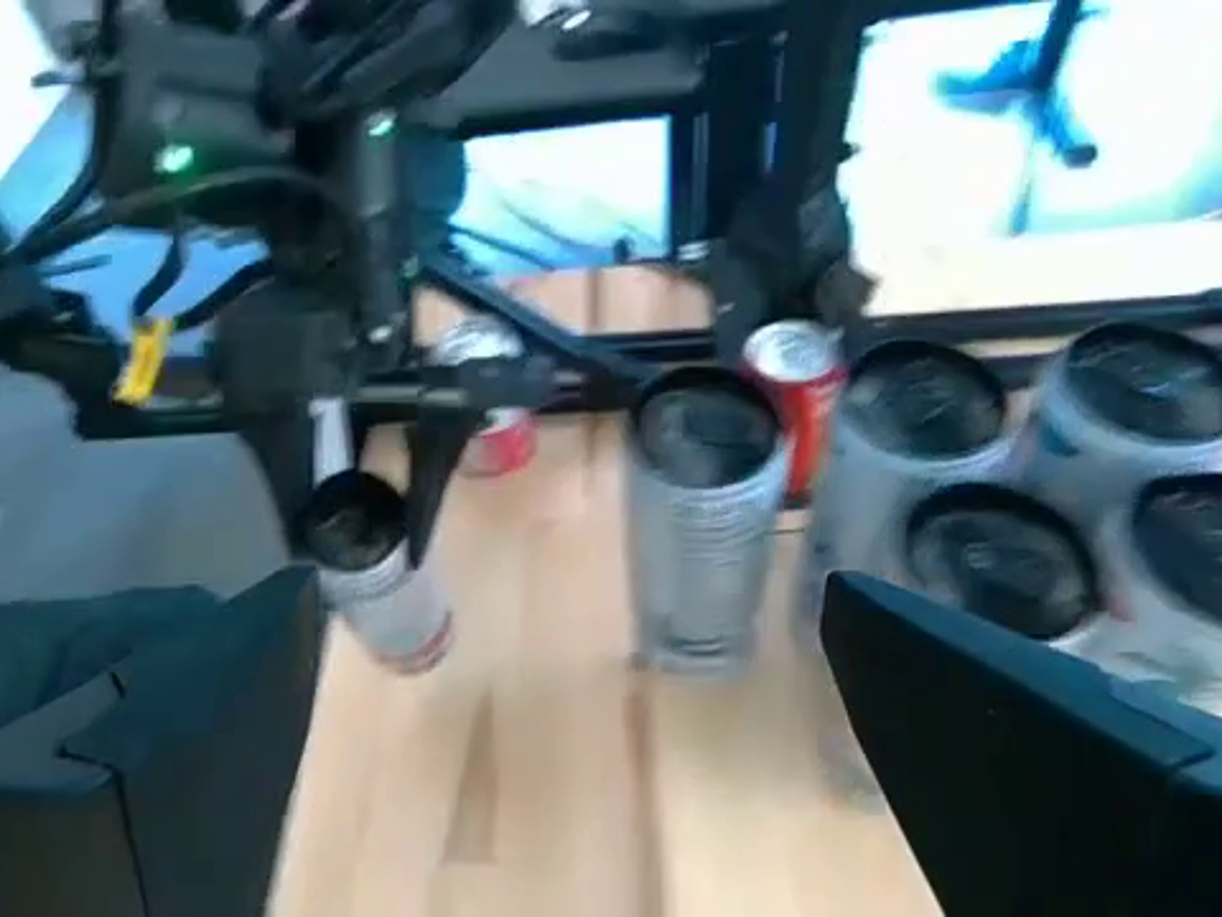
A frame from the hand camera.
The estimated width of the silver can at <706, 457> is 50 mm.
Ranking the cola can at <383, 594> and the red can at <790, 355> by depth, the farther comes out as the red can.
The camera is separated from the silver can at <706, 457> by 273 mm.
